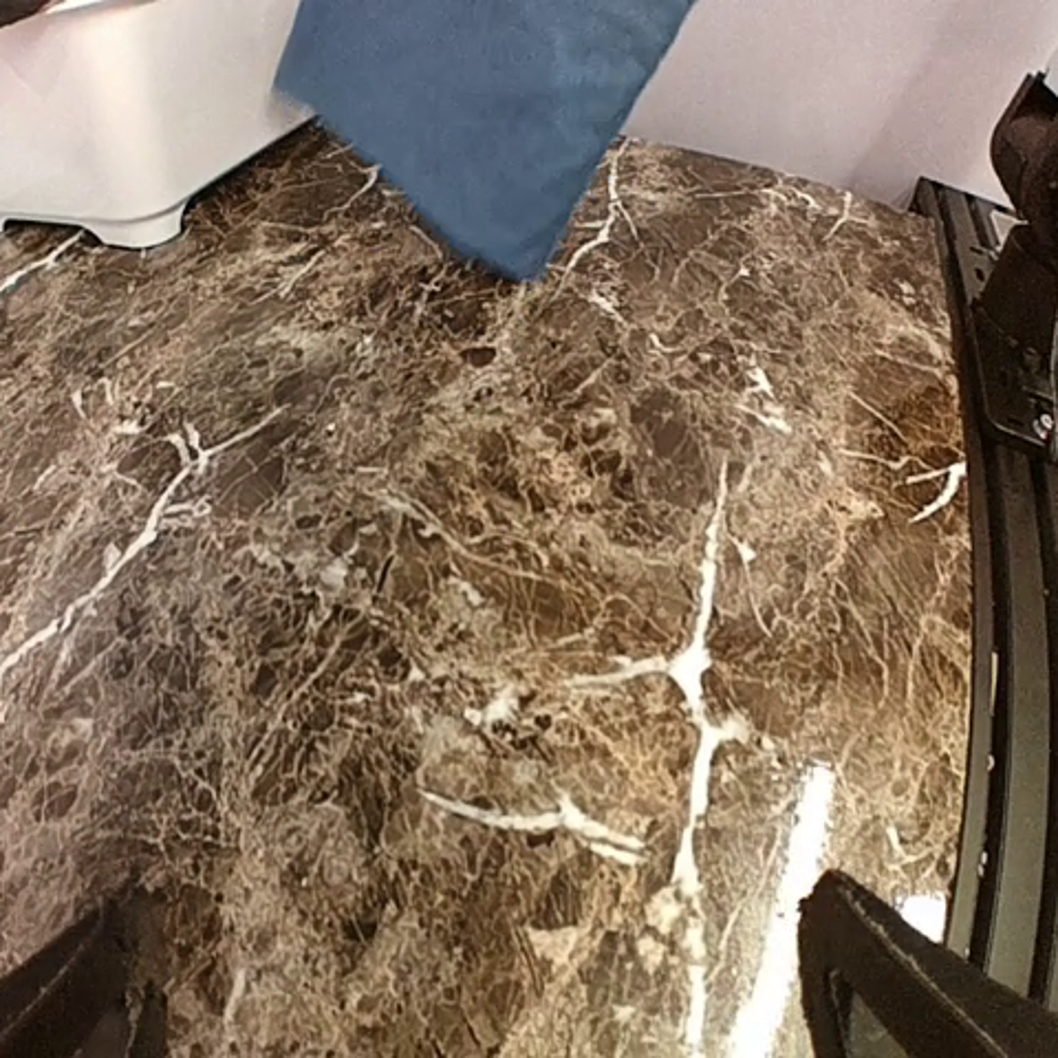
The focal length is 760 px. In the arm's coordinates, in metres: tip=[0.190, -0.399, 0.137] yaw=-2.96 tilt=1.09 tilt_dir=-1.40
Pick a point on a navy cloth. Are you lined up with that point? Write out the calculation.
Navy cloth: at (488, 104)
Where the gripper would land if it went straight down: (480, 989)
Error right in the picture ≈ 0.011 m
Error up in the picture ≈ 0.361 m
Picture right, in the arm's axes = (cos(yaw), sin(yaw)) = (cos(-2.96), sin(-2.96)) = (-0.984, -0.181)
Picture up, in the arm's axes = (-sin(yaw), cos(yaw)) = (0.181, -0.984)
Move = error right × picture right + error up × picture up = 0.011 × (-0.984, -0.181) + 0.361 × (0.181, -0.984) = (0.055, -0.357) m
Target = tip + move = (0.190, -0.399) + (0.055, -0.357) = (0.245, -0.756) m
Distance to move = √(0.055² + (-0.357)²) = 0.361 m
Lined up (within 0.02 m)? 0.361 ≥ 0.02, so no
